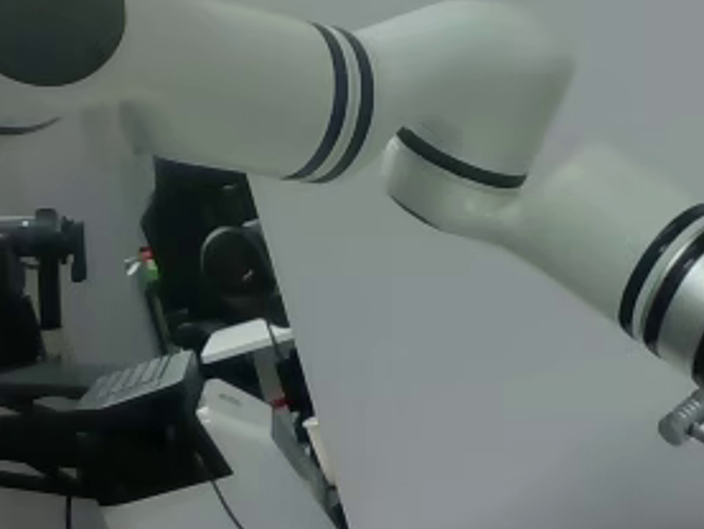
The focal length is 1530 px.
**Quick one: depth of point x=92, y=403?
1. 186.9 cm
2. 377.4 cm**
1

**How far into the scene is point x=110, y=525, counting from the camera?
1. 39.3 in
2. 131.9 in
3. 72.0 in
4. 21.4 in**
3

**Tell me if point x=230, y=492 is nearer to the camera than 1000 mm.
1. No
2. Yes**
1

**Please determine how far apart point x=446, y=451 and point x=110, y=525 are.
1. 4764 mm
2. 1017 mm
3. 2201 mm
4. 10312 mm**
2

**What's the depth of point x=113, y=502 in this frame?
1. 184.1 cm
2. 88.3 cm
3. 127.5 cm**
1

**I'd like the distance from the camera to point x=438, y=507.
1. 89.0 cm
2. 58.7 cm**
1

